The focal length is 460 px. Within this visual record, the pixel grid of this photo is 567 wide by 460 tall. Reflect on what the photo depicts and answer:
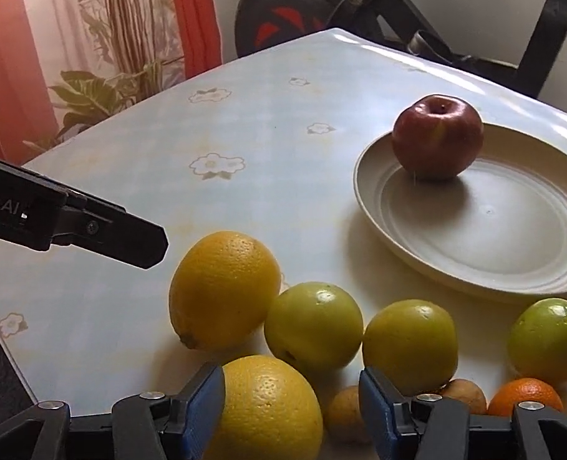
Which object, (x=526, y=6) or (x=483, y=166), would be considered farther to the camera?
(x=526, y=6)

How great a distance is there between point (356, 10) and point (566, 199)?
759mm

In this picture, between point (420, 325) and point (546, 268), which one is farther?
point (546, 268)

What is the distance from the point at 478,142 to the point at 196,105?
29.6cm

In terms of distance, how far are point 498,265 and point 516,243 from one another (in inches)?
1.08

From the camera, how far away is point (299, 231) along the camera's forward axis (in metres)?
0.315

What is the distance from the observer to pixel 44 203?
4.84 inches

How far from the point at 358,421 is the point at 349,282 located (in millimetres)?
104

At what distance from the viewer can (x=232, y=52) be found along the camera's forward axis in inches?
51.65

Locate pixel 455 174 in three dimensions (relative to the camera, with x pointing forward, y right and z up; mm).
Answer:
(331, 128, 43)

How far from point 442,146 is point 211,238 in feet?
0.575

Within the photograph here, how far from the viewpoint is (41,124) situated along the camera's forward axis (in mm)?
726

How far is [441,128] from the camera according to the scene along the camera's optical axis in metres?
0.304

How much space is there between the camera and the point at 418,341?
0.639ft

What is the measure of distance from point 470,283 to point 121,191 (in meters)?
0.275

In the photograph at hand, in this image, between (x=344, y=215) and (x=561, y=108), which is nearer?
(x=344, y=215)

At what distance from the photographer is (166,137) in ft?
1.413

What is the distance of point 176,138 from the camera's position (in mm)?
427

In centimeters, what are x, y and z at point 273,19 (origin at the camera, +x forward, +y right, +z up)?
(111.5, -2.7, 54.5)

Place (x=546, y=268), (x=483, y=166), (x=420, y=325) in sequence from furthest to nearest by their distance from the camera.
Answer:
(x=483, y=166), (x=546, y=268), (x=420, y=325)

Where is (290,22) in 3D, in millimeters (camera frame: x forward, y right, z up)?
(1086, 15, 520)

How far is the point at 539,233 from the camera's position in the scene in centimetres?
29.2

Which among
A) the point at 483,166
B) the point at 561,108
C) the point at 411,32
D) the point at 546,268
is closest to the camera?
the point at 546,268
